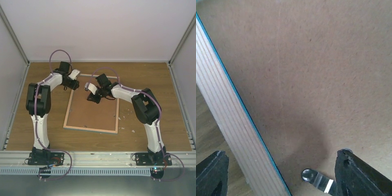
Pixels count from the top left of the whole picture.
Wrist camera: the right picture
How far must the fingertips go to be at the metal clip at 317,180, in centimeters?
3.3 centimeters
